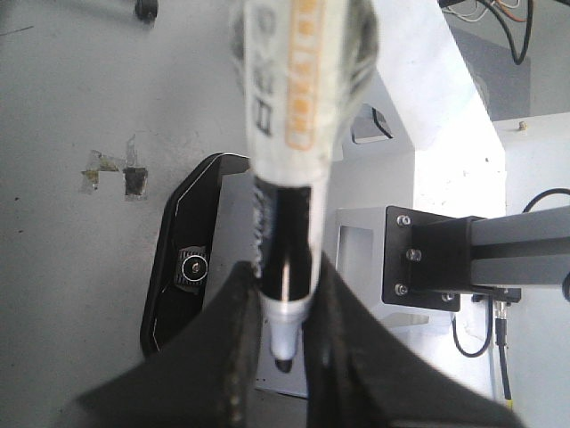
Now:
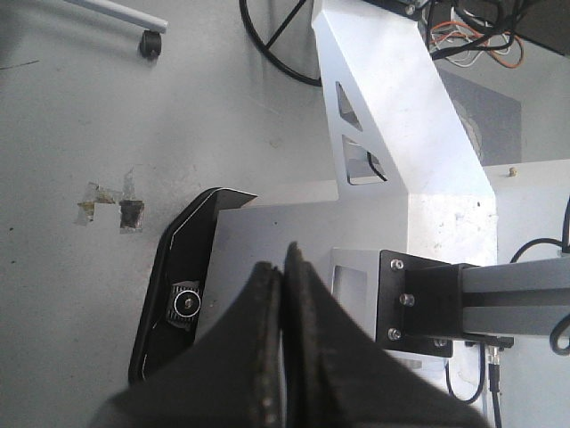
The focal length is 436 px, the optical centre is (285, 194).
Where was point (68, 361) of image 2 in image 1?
[80, 326]
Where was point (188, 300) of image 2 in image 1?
[195, 265]
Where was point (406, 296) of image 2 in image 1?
[413, 251]
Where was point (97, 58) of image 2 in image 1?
[92, 22]
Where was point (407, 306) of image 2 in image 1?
[414, 261]
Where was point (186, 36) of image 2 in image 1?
out of view
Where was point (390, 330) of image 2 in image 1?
[397, 285]
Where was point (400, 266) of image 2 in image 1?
[407, 221]
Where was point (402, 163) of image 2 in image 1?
[408, 119]
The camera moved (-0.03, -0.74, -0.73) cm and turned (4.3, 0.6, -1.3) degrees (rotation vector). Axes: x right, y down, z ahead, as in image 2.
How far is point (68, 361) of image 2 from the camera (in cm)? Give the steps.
Same point in image 1: (80, 326)
Lens distortion: small
Without the rotation = (80, 326) rotated by (-4.3, -0.6, 1.3) degrees = (66, 358)
Parallax in y = 358 − 361 = -3 px, too small to triangulate
Estimated depth ≈ 87.8 cm
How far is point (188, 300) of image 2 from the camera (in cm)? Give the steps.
Same point in image 1: (195, 265)
Lens distortion: small
Without the rotation = (195, 265) rotated by (-4.3, -0.6, 1.3) degrees = (187, 297)
Parallax in y = 297 − 300 = -3 px, too small to triangulate
Estimated depth ≈ 82.7 cm
